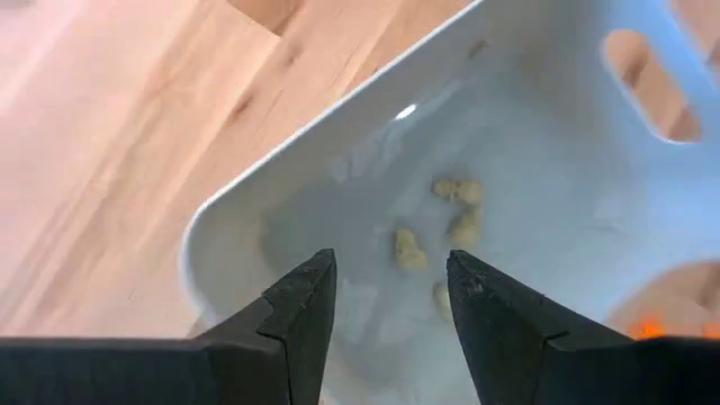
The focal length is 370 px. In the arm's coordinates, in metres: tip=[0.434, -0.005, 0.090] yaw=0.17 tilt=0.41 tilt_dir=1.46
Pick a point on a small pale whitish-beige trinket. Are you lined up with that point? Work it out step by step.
Small pale whitish-beige trinket: pixel (411, 258)
Going straight down, the gripper lands at: (362, 247)
Offset right in the image ≈ 0.027 m
Offset up in the image ≈ -0.007 m
Image right, in the arm's axes = (cos(yaw), sin(yaw)) = (cos(0.17), sin(0.17)) = (0.986, 0.169)
Image up, in the arm's axes = (-sin(yaw), cos(yaw)) = (-0.169, 0.986)
Move = offset right * image right + offset up * image up = 0.027 * (0.986, 0.169) + (-0.007) * (-0.169, 0.986) = (0.028, -0.002) m
Target = tip + move = (0.434, -0.005) + (0.028, -0.002) = (0.462, -0.007) m
Length of the move = sqrt(0.028^2 + (-0.002)^2) = 0.028 m
Lined up (within 0.02 m)? 0.028 >= 0.02, so no
